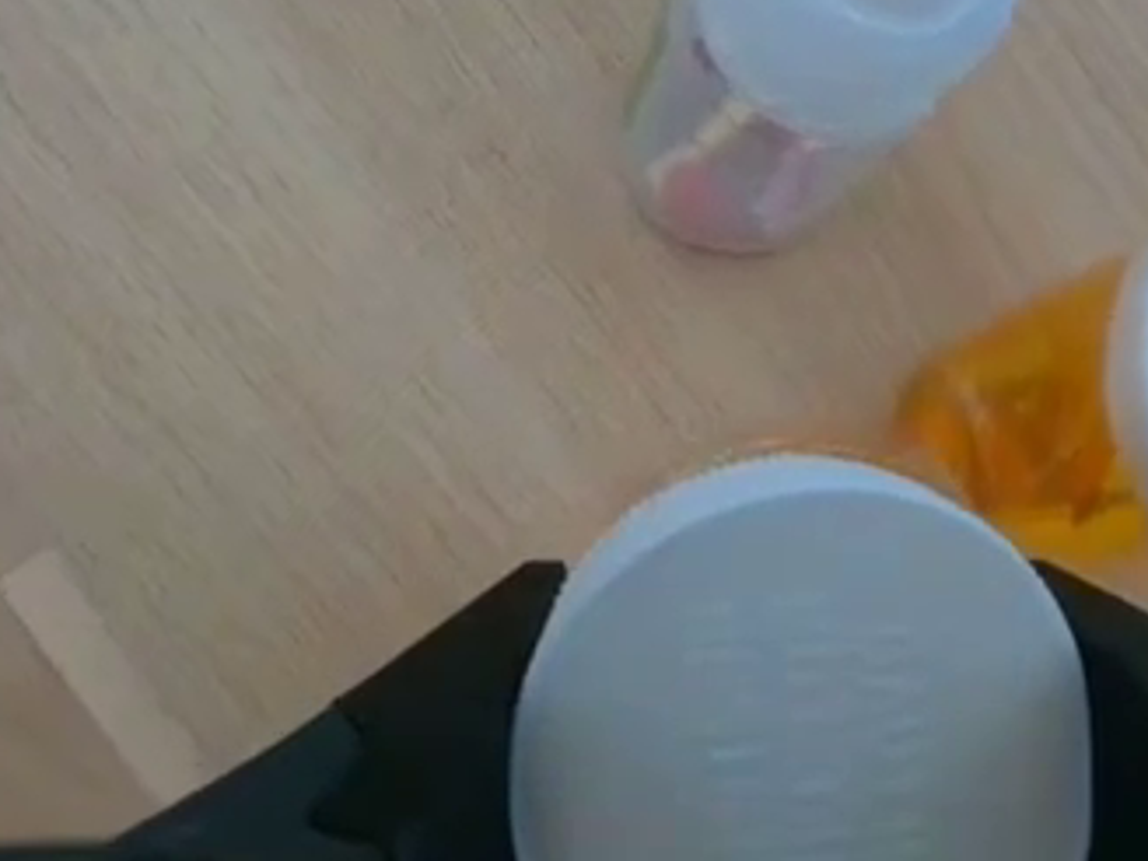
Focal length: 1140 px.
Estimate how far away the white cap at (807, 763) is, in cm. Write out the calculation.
Actual size: about 4.5 cm
Opposite edges: (512, 763), (1090, 763)
Apparent size = 1090 - 512 = 578 px
Distance from the camera = focal length * actual size / apparent size = 1140 * 4.5 / 578 = 8.9 cm
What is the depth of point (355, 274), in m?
0.158
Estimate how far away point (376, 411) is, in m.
0.156
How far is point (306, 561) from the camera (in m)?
0.151
